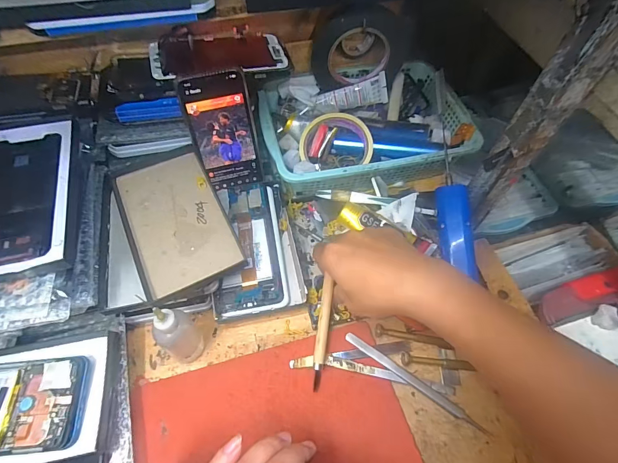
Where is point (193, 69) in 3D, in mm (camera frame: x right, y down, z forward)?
(-134, -187, 394)

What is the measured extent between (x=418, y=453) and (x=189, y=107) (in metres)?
0.421

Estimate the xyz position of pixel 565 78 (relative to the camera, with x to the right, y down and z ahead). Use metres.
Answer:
(0.201, -0.120, 0.280)

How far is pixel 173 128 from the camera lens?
16.54 inches

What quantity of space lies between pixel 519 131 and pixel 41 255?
43.7cm

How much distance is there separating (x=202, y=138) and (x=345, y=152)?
0.640 feet

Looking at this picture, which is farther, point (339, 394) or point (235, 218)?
point (235, 218)

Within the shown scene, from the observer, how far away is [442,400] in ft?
1.146

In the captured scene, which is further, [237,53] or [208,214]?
[237,53]

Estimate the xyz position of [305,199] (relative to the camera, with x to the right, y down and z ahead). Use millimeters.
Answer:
(-6, -43, 465)

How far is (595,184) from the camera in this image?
2.020 feet

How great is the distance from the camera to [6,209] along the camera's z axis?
29.7 centimetres

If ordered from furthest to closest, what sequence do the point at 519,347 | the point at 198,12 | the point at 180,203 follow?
the point at 180,203, the point at 198,12, the point at 519,347

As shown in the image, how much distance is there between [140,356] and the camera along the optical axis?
1.198ft

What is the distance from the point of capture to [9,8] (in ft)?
0.940

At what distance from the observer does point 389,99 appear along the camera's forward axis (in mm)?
512

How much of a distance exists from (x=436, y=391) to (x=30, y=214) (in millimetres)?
414

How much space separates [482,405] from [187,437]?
29.0 cm

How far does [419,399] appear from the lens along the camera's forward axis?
1.166 feet

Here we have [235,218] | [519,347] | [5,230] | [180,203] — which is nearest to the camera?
[519,347]

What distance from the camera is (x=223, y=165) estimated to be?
435 mm

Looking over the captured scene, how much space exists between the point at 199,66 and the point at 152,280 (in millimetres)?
249

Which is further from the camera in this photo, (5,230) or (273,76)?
(273,76)
